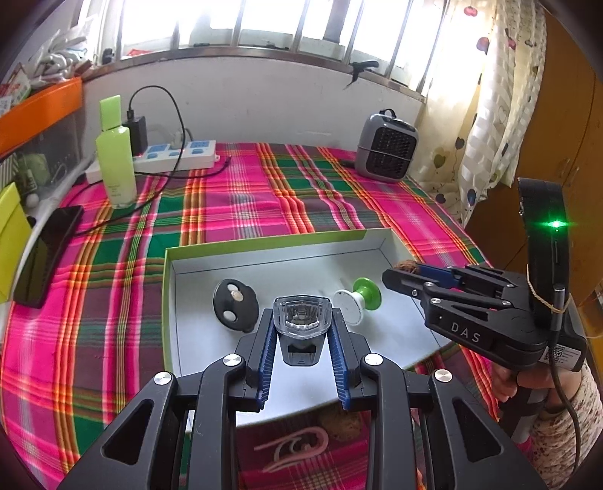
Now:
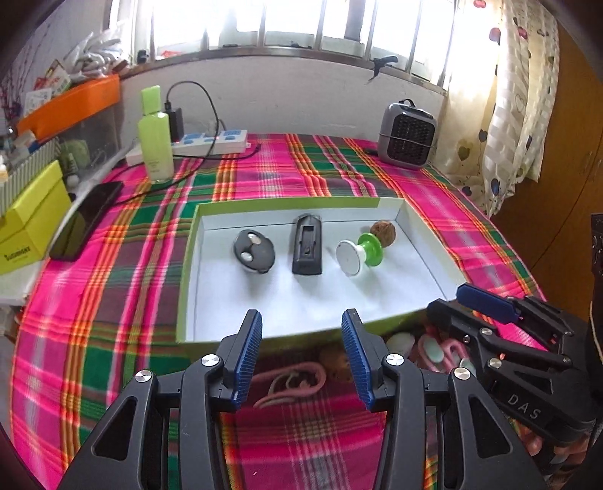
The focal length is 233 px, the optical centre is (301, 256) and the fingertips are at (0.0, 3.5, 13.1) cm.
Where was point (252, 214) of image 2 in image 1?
[229, 255]
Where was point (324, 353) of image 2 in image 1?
[324, 418]
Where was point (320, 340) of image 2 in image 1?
[319, 407]
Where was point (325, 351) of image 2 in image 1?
[326, 416]
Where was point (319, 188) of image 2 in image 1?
[297, 214]
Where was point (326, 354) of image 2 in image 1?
[326, 419]
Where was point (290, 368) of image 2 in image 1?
[293, 435]
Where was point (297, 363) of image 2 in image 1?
[299, 430]
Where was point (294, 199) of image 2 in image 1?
[273, 235]
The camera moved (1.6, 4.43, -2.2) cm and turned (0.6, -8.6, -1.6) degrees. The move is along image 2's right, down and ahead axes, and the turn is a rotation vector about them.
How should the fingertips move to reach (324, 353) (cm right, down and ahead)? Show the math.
Same point in image 1: (324, 418)
Lens distortion: too large to triangulate
Depth: about 14.3 cm
Right of the camera: about 1.5 cm
Down from the camera: about 6.4 cm
Offset = (right, down, depth) - fingertips = (1.5, 6.4, 14.3) - (0.0, 3.5, 13.1) = (1.5, 2.9, 1.2) cm
Is that point where the fingertips would close? no
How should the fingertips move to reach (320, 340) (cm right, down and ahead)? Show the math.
Same point in image 1: (319, 407)
Lens distortion: too large to triangulate
Depth: about 14.6 cm
Right of the camera: about 1.3 cm
Down from the camera: about 5.5 cm
Offset = (right, down, depth) - fingertips = (1.3, 5.5, 14.6) - (0.0, 3.5, 13.1) = (1.3, 2.0, 1.5) cm
Is that point where the fingertips would close? no
